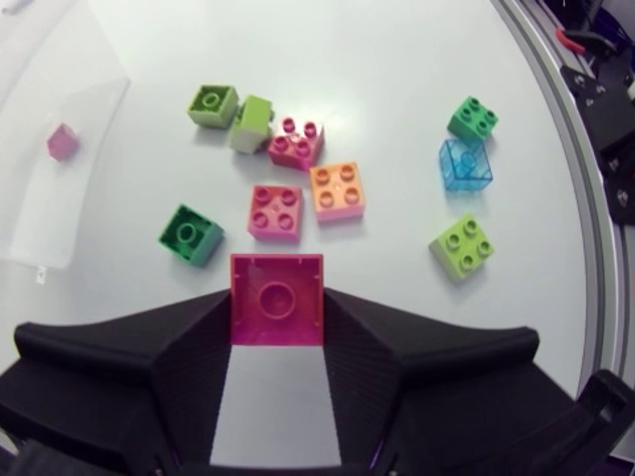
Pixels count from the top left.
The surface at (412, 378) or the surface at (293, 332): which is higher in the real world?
The surface at (412, 378).
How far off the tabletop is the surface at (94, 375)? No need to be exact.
6 inches.
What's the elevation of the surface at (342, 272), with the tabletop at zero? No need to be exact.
0 inches.
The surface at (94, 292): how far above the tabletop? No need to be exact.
0 inches.
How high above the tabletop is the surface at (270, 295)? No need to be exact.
4 inches.
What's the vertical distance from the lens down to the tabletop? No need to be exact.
8 inches.
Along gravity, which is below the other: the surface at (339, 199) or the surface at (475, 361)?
The surface at (339, 199).
